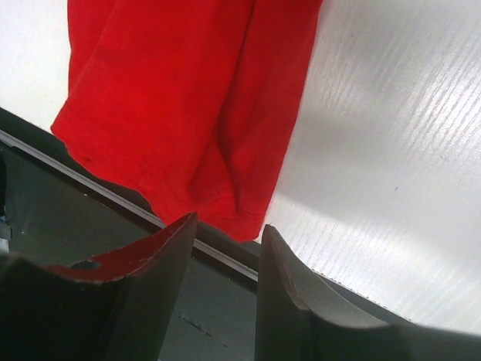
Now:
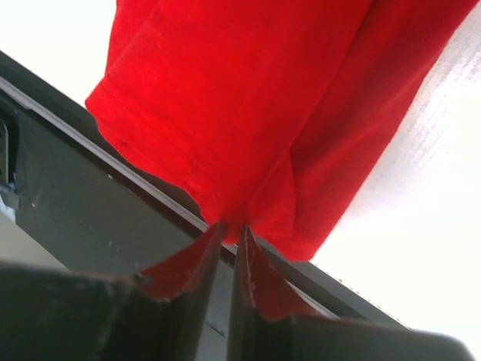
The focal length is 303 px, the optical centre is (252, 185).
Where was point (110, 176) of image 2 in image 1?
[85, 194]
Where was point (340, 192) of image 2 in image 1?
[268, 173]
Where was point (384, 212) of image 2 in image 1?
[317, 190]
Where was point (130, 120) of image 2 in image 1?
[90, 139]
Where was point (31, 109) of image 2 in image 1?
[14, 146]
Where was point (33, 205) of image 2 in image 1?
[23, 232]
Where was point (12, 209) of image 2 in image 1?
[5, 240]
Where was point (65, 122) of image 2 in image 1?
[44, 153]
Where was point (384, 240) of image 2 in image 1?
[324, 216]
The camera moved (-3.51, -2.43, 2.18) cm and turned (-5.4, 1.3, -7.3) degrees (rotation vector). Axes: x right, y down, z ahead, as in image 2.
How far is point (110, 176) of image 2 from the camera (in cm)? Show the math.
In image 1: (85, 194)
Lens distortion: small
Corrected for the turn = (85, 194) rotated by (5.4, -1.3, 7.3) degrees = (77, 143)
Shift in x = 77 - 110 = -33 px
Pixels from centre = 77 - 252 = -175 px
Depth = (focal length * move right - pixels from centre * move ahead) / shift = (303 * (-3.51) - (-175) * 2.18) / (-33) = (-1063.53 - (-381.5)) / (-33) = -682.03 / (-33) = 20.7 cm
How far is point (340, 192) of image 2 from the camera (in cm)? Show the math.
In image 1: (268, 173)
Lens distortion: small
Corrected for the turn = (268, 173) rotated by (5.4, -1.3, 7.3) degrees = (264, 146)
Shift in x = 264 - 340 = -76 px
Pixels from centre = 264 - 252 = 12 px
Depth = (focal length * move right - pixels from centre * move ahead) / shift = (303 * (-3.51) - 12 * 2.18) / (-76) = (-1063.53 - 26.16) / (-76) = -1089.69 / (-76) = 14.3 cm
